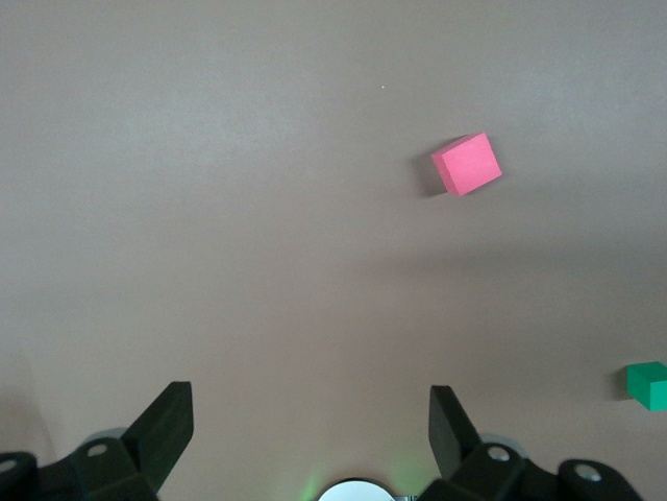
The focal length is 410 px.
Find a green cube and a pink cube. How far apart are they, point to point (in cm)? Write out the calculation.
Green cube: at (647, 378), depth: about 60.7 cm
Pink cube: at (466, 162), depth: about 50.7 cm
Difference across the image: about 43.2 cm
Depth difference = 60.7 - 50.7 = 10.0 cm
Straight-line distance = sqrt(difference across the image^2 + depth difference^2) = sqrt(43.2^2 + 10.0^2) = 44.3 cm
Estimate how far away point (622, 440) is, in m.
0.670
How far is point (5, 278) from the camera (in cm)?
61.5
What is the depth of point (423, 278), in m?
0.606
